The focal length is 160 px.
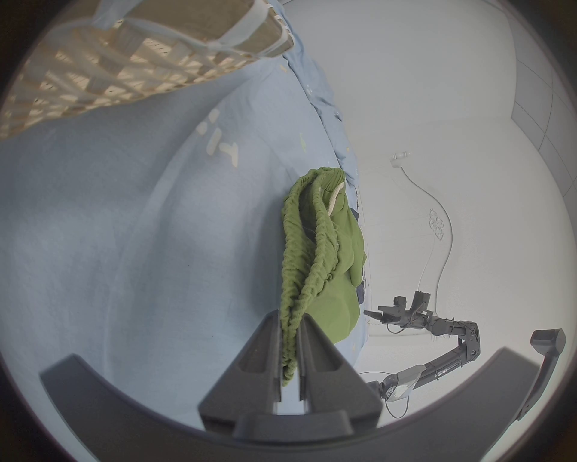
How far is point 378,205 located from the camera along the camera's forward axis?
3.533ft

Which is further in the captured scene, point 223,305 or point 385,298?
point 385,298

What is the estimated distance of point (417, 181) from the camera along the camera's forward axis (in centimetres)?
96.6

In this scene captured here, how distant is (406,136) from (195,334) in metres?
1.970

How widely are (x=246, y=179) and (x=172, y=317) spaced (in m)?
0.116

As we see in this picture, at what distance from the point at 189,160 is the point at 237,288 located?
0.307 ft

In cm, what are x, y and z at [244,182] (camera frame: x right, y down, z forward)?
(-3.8, -4.2, 12.9)

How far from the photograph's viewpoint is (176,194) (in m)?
0.076

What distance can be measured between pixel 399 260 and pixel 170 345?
3.690 ft

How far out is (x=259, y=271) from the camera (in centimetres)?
13.1

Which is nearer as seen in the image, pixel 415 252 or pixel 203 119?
pixel 203 119

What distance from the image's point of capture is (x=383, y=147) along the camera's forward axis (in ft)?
4.246

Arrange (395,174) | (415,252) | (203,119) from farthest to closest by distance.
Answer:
(395,174)
(415,252)
(203,119)

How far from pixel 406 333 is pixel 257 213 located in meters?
1.079

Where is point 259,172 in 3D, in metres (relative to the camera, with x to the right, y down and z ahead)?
(-0.029, -0.058, 0.148)

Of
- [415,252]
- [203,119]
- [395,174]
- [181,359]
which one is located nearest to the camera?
[181,359]

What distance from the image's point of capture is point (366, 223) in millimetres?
1083

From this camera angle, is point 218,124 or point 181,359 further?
point 218,124

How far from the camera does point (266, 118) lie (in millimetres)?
176

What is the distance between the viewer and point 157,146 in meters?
0.065

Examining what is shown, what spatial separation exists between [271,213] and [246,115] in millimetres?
109

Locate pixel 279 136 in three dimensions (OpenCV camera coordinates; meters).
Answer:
(-0.013, -0.133, 0.200)

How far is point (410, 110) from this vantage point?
110.8 centimetres
